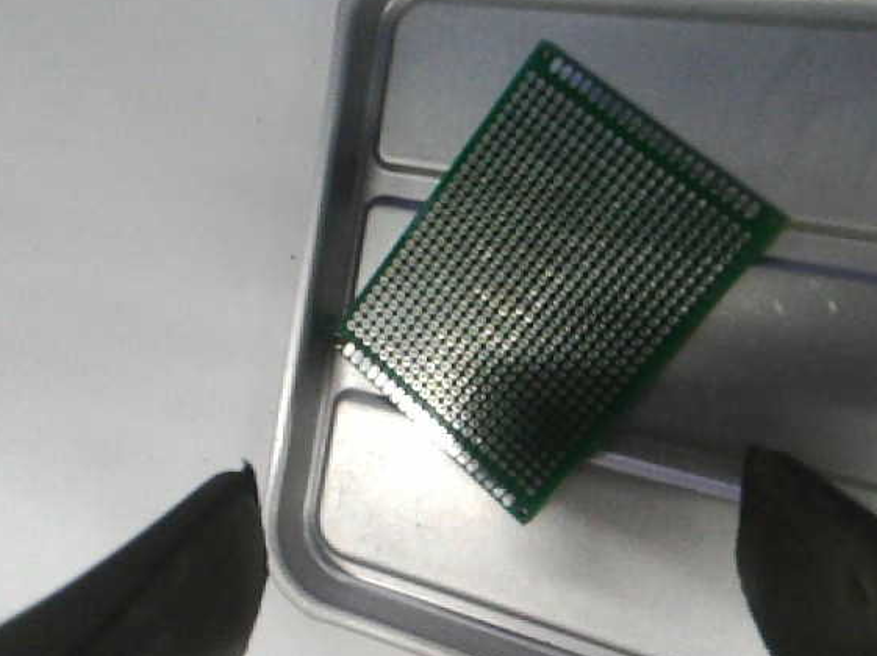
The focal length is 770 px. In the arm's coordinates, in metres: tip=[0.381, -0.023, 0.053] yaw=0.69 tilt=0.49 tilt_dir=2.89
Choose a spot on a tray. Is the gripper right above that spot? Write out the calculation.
Tray: pixel (826, 75)
Where the gripper would land: (568, 469)
Offset right in the image ~ 0.050 m
Offset up in the image ~ 0.074 m
Image right, in the arm's axes = (cos(yaw), sin(yaw)) = (cos(0.69), sin(0.69)) = (0.771, 0.637)
Image up, in the arm's axes = (-sin(yaw), cos(yaw)) = (-0.637, 0.771)
Move = offset right * image right + offset up * image up = 0.050 * (0.771, 0.637) + 0.074 * (-0.637, 0.771) = (-0.009, 0.089) m
Target = tip + move = (0.381, -0.023) + (-0.009, 0.089) = (0.372, 0.066) m
Length of the move = sqrt((-0.009)**2 + 0.089**2) = 0.089 m
Lined up (within 0.02 m)? 0.089 >= 0.02, so no
